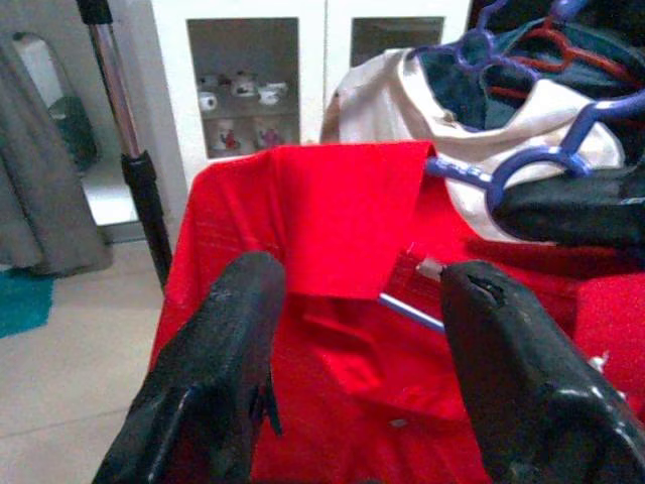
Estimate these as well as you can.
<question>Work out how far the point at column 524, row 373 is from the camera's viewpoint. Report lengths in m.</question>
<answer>~0.063 meters.</answer>
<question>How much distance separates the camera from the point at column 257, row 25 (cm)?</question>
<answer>~87.1 centimeters.</answer>
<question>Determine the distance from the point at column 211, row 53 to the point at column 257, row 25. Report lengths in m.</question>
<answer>~0.116 meters.</answer>
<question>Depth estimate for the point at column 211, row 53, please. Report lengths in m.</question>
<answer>~0.873 meters.</answer>
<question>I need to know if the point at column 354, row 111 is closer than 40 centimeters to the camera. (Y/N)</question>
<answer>N.</answer>
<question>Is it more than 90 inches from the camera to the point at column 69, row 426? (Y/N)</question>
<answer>N.</answer>
